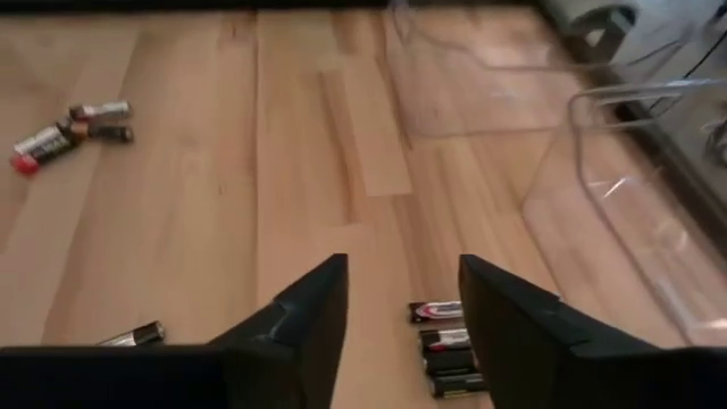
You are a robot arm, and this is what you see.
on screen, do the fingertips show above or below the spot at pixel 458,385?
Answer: Above
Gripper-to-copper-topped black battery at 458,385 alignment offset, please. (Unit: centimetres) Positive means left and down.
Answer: -4.7, 13.2
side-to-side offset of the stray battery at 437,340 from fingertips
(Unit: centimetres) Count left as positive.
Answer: -3.7
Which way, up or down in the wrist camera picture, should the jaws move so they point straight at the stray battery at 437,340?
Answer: down
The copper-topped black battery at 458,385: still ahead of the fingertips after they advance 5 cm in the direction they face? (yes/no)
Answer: Yes
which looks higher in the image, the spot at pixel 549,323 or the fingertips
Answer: The fingertips
